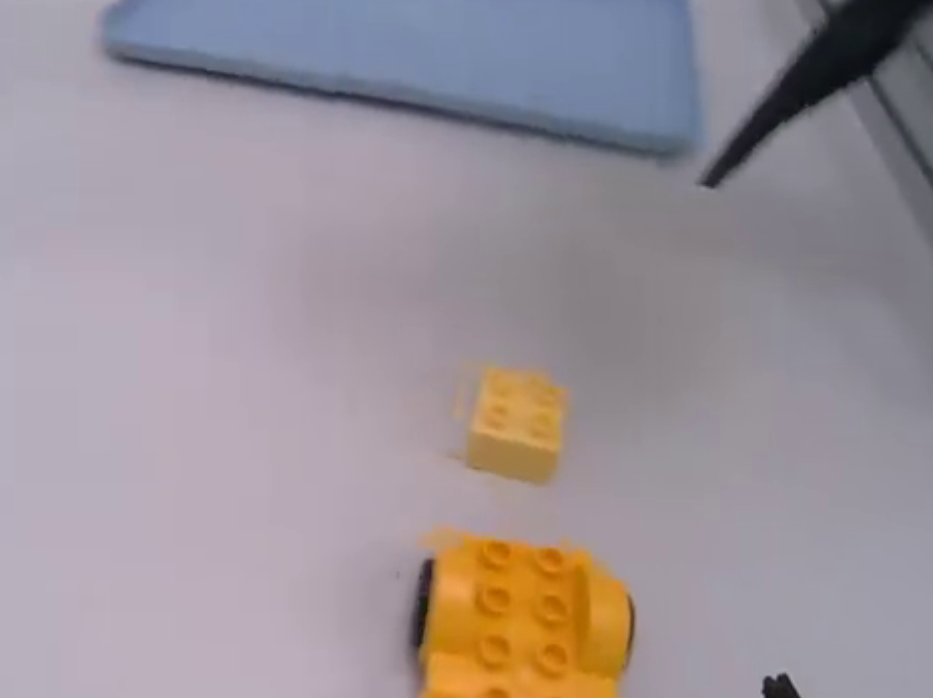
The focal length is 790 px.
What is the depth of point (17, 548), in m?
0.252
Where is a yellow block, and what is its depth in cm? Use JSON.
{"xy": [516, 426], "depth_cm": 27.6}
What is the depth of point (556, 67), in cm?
51.1
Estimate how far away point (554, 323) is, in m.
0.344
